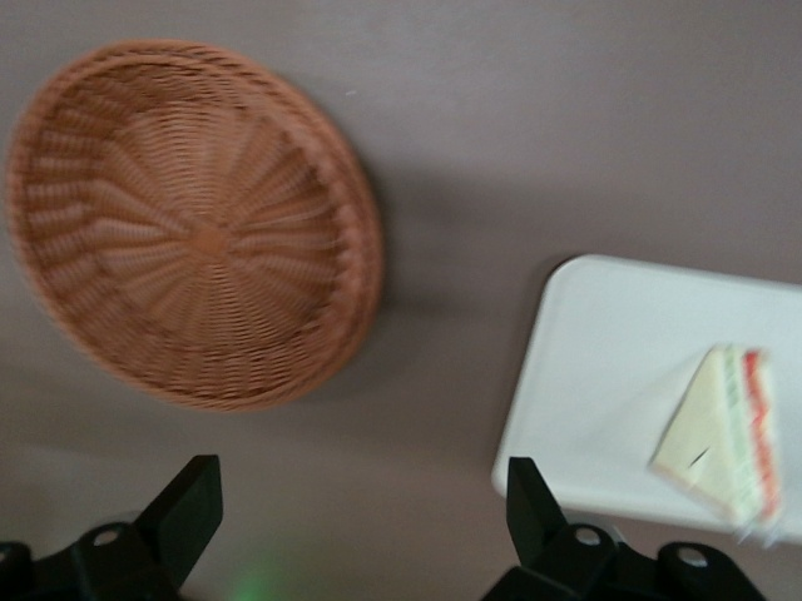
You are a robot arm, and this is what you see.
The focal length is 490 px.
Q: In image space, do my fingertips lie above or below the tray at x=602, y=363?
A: The fingertips appear below the tray at x=602, y=363 in the frame.
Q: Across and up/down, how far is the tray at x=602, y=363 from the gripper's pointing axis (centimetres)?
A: To line the gripper up with the tray at x=602, y=363 in its own frame, it should move 19.8 centimetres right and 4.8 centimetres down.
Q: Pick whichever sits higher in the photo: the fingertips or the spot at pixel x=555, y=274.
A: The spot at pixel x=555, y=274 is higher in the photo.
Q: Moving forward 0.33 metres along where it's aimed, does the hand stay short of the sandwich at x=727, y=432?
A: Nope.
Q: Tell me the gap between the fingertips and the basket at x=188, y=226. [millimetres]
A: Approximately 323 millimetres.
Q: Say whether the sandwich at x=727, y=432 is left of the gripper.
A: Nope.
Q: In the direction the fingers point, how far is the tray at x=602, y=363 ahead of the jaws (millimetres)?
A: About 283 millimetres along the axis.
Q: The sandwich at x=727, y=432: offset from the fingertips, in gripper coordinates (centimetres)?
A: It's 28.4 centimetres right, 9.2 centimetres down and 22.8 centimetres forward.
